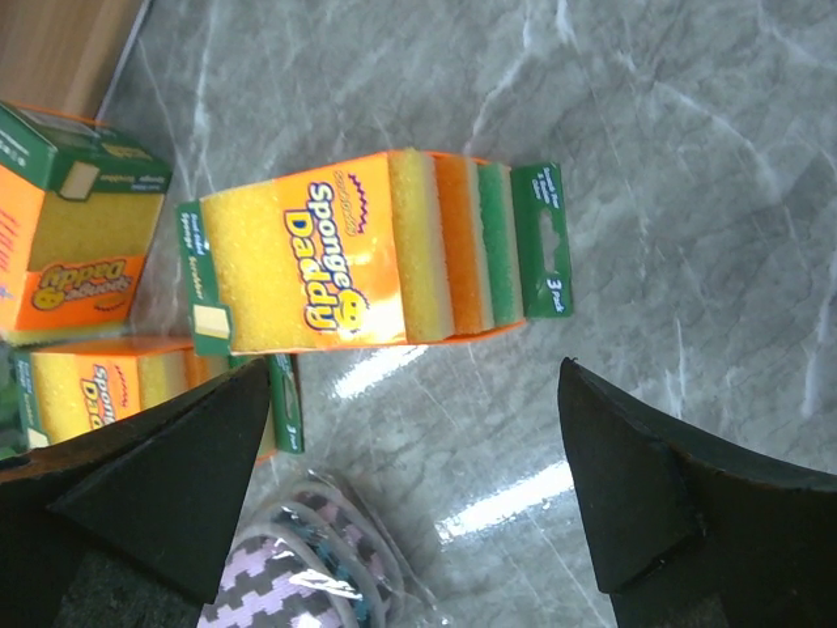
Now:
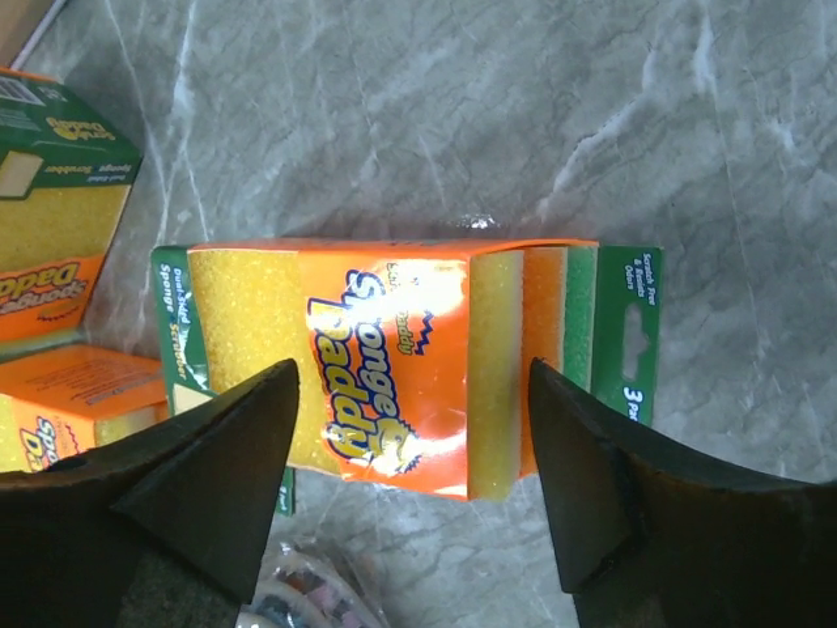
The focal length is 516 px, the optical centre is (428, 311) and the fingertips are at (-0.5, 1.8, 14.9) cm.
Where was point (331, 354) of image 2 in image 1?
[302, 249]
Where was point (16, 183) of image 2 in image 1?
[79, 188]
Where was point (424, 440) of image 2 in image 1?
[371, 300]
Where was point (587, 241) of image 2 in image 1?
[498, 162]
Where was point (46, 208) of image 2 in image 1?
[101, 210]
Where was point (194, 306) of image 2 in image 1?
[206, 241]
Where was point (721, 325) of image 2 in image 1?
[610, 214]
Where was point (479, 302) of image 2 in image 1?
[397, 186]
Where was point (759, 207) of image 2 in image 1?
[620, 117]
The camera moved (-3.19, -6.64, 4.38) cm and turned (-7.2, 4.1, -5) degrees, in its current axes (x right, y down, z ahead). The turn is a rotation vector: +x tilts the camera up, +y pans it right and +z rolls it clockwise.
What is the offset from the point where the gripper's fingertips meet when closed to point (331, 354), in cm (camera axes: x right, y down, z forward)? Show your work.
Match in image 1: (302, 249)
Lens distortion: small
With the camera's turn undone = (302, 249) rotated by (7.2, -4.1, 5) degrees = (268, 167)
Disparity in y = 167 - 354 = -187 px
Pixels from centre = 167 - 311 = -144 px
Depth = (focal length * move down - pixels from centre * move ahead) / disparity = (516 * (-6.64) - (-144) * 4.38) / (-187) = (-3426.24 - (-630.72)) / (-187) = -2795.52 / (-187) = 14.9 cm
Right of the camera = (x - centre x) * depth / focal length = (331 - 428) * 14.9 / 516 = -2.8 cm
Down from the camera = (y - centre y) * depth / focal length = (354 - 311) * 14.9 / 516 = 1.2 cm
From the fingertips = (right, down, depth) - fingertips = (-2.8, 1.2, 14.9) - (-0.5, 1.8, 14.9) = (-2.3, -0.6, 0.0) cm
Is that point where the fingertips would close? maybe
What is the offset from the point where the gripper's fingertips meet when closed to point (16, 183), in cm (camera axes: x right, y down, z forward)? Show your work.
Match in image 1: (79, 188)
Lens distortion: small
With the camera's turn undone = (79, 188) rotated by (7.2, -4.1, 5) degrees = (21, 73)
Disparity in y = 73 - 183 = -110 px
Pixels from centre = 73 - 311 = -238 px
Depth = (focal length * move down - pixels from centre * move ahead) / disparity = (516 * (-6.64) - (-238) * 4.38) / (-110) = (-3426.24 - (-1042.44)) / (-110) = -2383.8 / (-110) = 21.7 cm
Right of the camera: about -17.6 cm
Down from the camera: about -5.4 cm
From the fingertips = (right, down, depth) - fingertips = (-17.6, -5.4, 21.7) - (-0.5, 1.8, 14.9) = (-17.1, -7.2, 6.8) cm
Is that point where the fingertips would close? no
